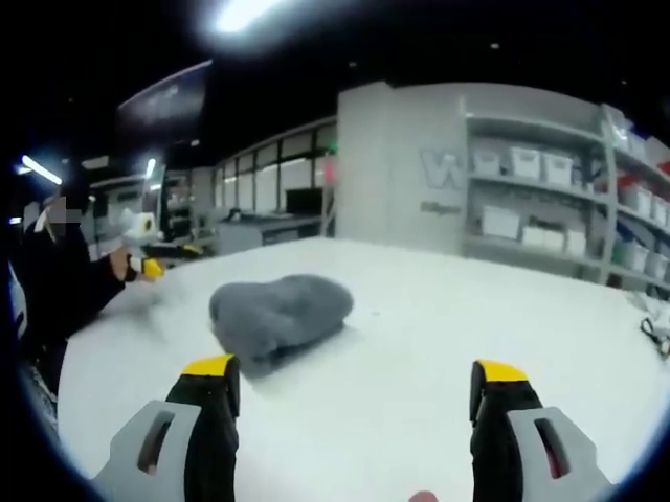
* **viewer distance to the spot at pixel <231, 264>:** 2.3 feet.
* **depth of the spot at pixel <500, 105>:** 5.2 feet.
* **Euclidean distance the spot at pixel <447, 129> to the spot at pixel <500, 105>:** 2.6 feet.
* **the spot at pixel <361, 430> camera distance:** 0.5 feet.
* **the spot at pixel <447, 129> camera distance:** 6.7 feet.
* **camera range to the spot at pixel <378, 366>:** 0.9 feet.
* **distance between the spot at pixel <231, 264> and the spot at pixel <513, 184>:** 8.3 feet.
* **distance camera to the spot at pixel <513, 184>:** 5.8 feet.
